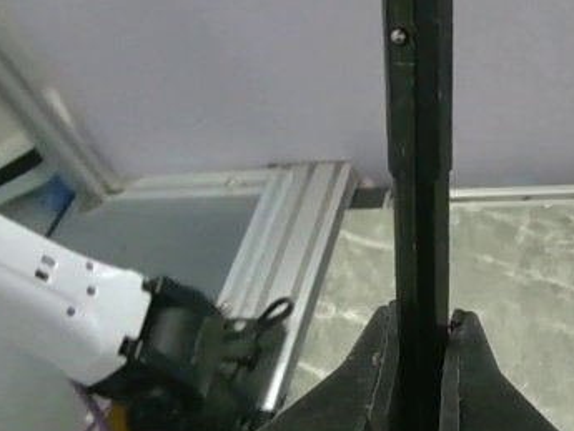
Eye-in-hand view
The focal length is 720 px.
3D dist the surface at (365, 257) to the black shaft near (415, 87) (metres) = 0.58
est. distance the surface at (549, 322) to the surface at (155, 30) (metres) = 0.44
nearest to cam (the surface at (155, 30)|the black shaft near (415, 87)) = black shaft near (415, 87)
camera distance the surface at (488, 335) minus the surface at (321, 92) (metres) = -0.14
